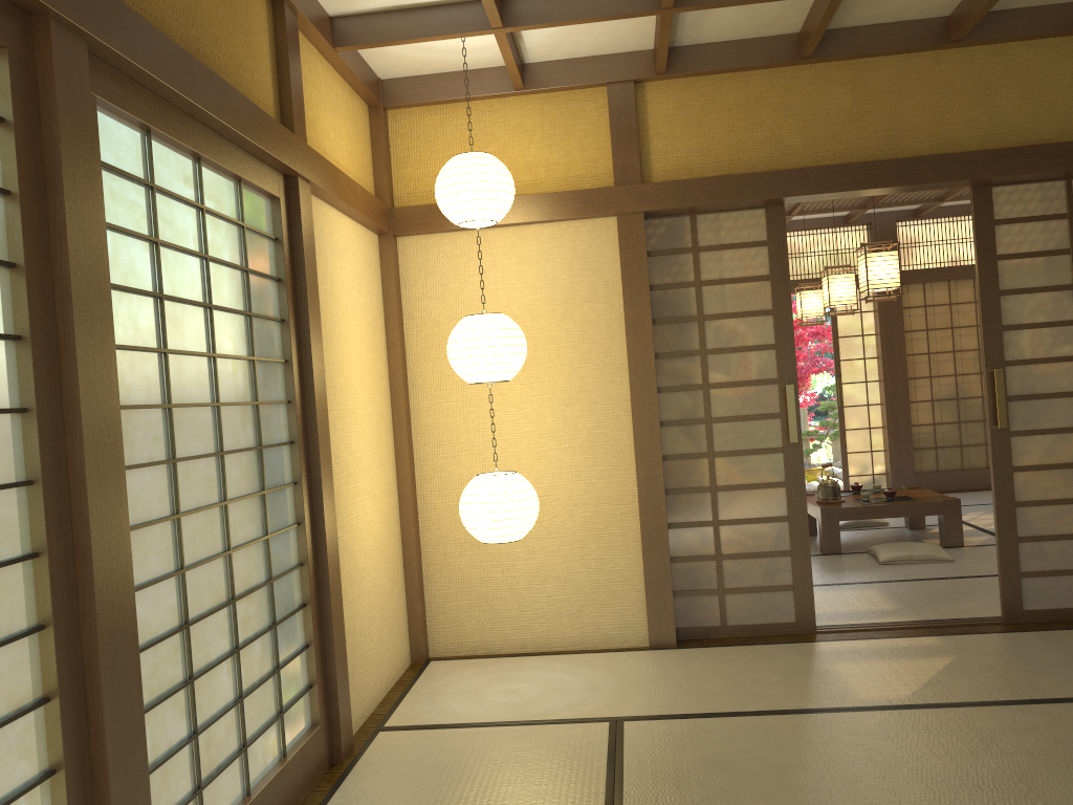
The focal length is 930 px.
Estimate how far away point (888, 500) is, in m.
7.04
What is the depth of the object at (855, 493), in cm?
761.3
